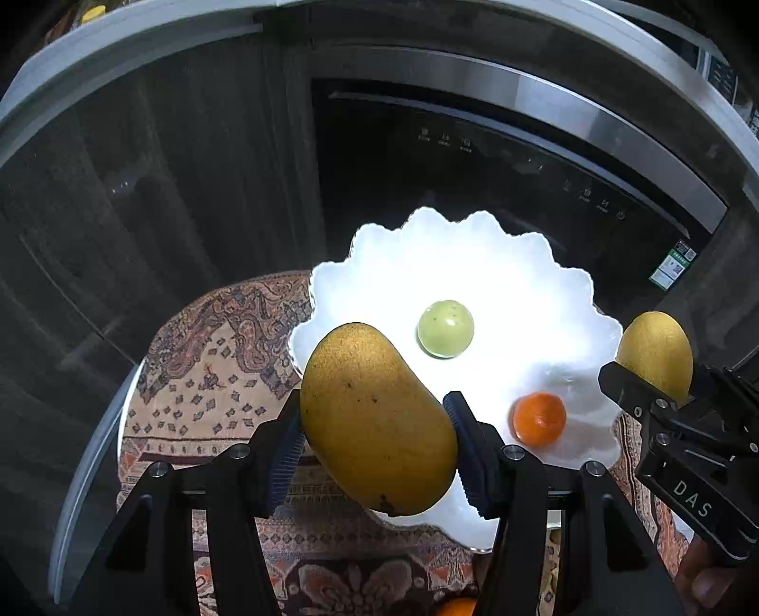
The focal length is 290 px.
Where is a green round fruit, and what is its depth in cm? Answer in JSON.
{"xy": [446, 329], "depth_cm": 23.0}
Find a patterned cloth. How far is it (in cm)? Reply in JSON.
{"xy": [213, 370], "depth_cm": 24.7}
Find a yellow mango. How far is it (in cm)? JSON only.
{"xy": [374, 417], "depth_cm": 8.8}
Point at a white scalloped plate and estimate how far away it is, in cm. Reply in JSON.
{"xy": [474, 265], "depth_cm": 28.0}
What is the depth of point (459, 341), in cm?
23.4
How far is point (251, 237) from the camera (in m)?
0.424
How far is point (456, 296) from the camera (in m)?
0.284
